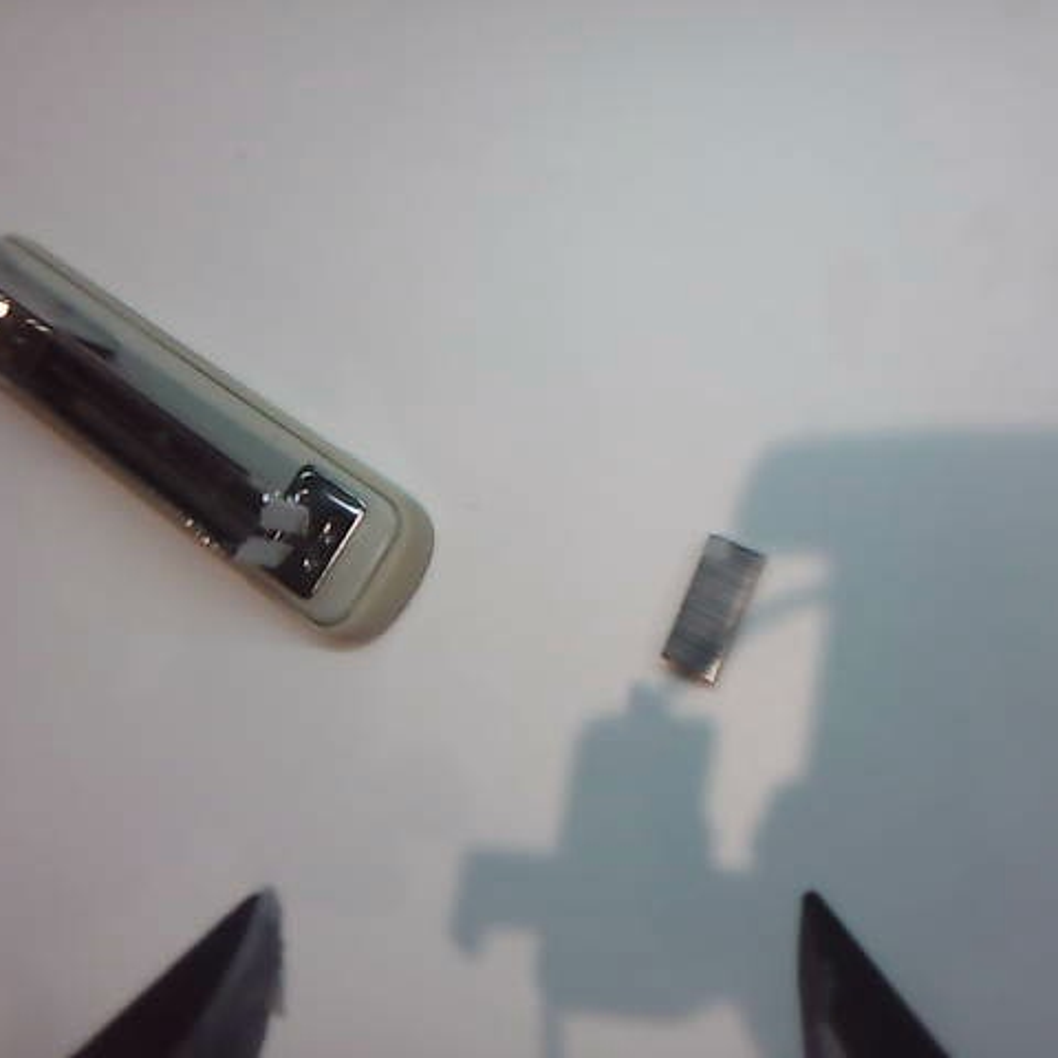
> Hit the staples sideways toward the nearest side edge of the frame. Which way is that, left or right?
Right
> With col = int(2 * x / width), which index would the staples get, column 0 or column 1?
Column 1
